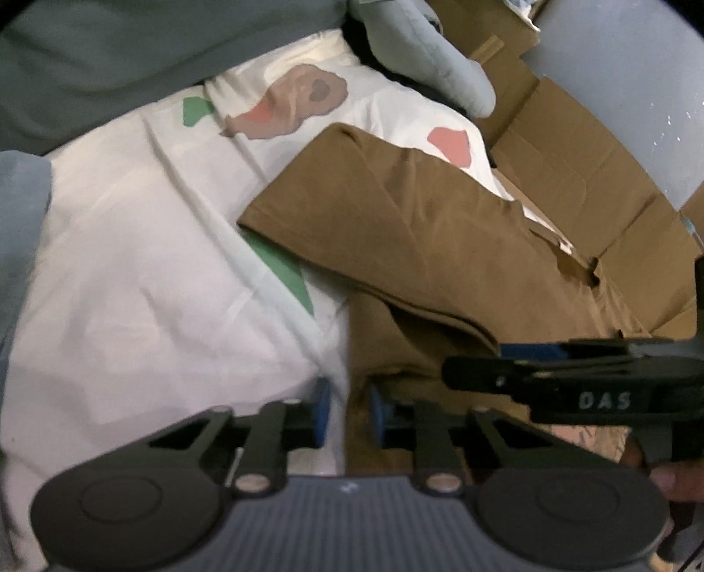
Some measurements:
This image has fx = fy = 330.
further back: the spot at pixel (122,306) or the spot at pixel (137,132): The spot at pixel (137,132).
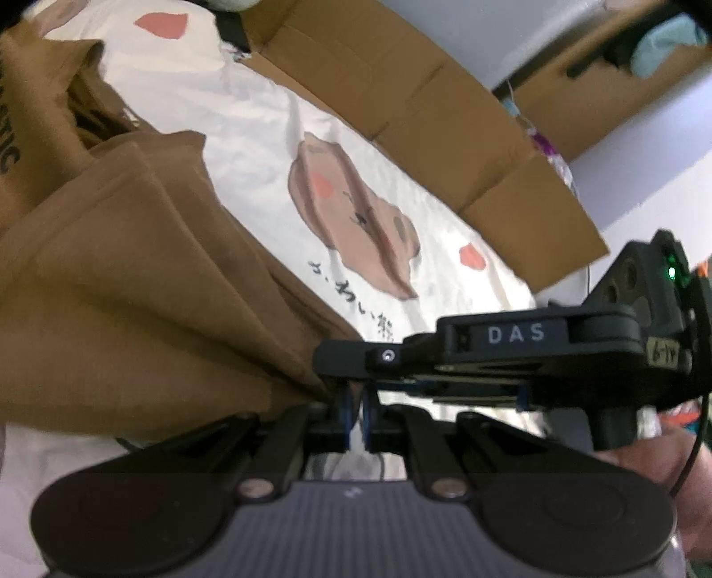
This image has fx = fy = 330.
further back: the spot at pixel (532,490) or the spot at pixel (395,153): The spot at pixel (395,153).
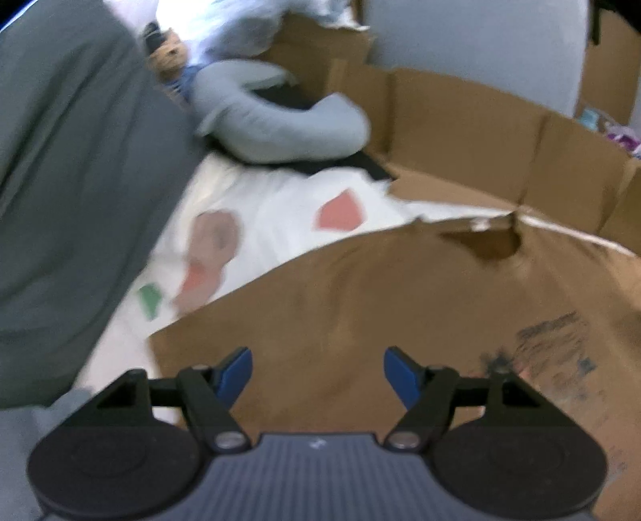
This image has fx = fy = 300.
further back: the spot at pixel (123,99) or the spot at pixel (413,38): The spot at pixel (413,38).
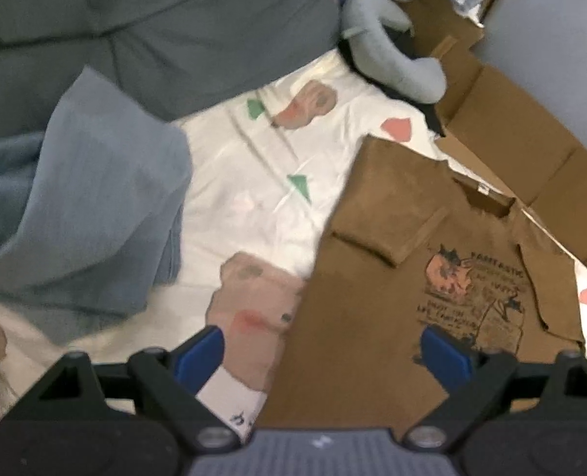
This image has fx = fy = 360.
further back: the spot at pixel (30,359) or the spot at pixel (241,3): The spot at pixel (241,3).
